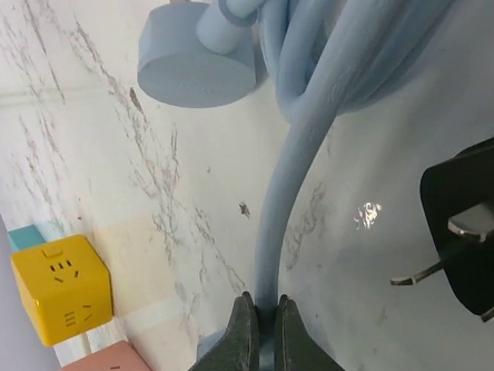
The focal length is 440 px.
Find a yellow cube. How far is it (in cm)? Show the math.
Position in the image: (61, 275)
Endpoints: (47, 243), (84, 331)
Span in the image = √((84 − 47)² + (331 − 243)²) = 95 px
Real span ≈ 8.0 cm
Distance = focal length × real span ÷ span in the image = 440 × 8.0 ÷ 95 = 37.1 cm
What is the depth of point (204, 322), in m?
0.241
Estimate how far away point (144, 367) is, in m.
0.348
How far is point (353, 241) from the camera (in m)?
0.136
